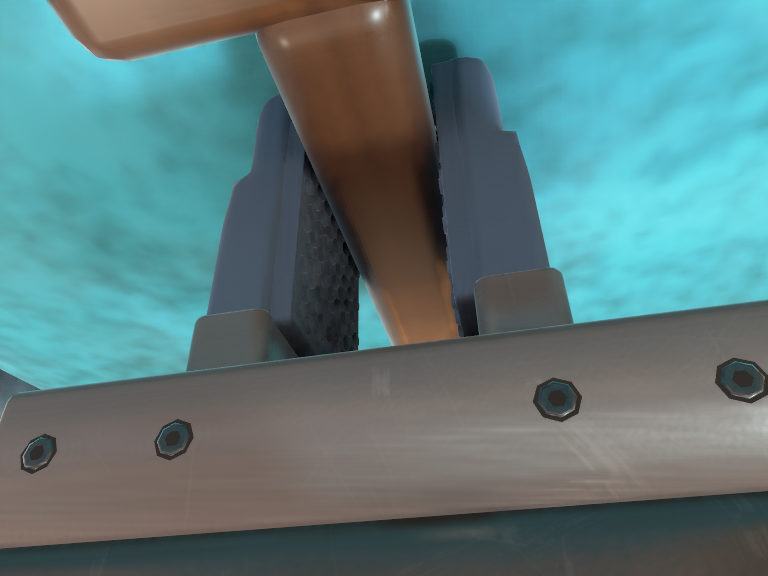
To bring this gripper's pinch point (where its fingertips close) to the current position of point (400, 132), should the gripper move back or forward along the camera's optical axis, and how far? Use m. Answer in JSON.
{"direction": "back", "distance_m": 0.034}

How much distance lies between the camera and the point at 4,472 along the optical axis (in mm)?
72

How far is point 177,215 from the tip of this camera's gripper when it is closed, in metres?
0.062

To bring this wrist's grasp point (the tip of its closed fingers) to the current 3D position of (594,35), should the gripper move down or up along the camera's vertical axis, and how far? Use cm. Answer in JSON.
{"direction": "up", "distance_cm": 1.9}

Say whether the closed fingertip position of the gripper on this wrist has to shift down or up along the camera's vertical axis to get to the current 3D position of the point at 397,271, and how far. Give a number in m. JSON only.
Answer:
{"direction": "down", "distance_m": 0.026}

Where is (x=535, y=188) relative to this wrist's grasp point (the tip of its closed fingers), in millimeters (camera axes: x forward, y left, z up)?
(22, -36, -5)

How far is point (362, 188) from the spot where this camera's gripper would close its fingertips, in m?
0.028

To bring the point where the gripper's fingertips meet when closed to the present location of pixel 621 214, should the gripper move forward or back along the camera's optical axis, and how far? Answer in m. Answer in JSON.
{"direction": "forward", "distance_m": 0.031}

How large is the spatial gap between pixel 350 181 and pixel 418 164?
0.012 m

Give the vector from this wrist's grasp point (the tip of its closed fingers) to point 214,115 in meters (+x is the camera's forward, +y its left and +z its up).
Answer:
(0.001, 0.038, 0.008)

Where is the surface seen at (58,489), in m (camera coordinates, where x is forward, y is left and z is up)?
(0.069, 0.037, -0.023)

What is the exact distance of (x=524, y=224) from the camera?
84mm

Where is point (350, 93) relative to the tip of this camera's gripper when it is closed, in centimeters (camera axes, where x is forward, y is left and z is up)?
(-4.1, 0.6, -0.1)

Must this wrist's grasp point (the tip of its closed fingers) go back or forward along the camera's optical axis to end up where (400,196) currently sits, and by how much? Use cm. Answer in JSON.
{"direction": "back", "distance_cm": 2.3}

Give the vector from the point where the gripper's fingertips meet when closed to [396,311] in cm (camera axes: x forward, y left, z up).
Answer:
(0.9, -0.2, -3.5)

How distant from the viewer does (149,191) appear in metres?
0.148

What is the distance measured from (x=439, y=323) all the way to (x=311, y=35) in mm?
78

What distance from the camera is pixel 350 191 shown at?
10.4 cm

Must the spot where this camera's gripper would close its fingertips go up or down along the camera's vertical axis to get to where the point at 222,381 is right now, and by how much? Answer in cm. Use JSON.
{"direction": "down", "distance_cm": 4.1}
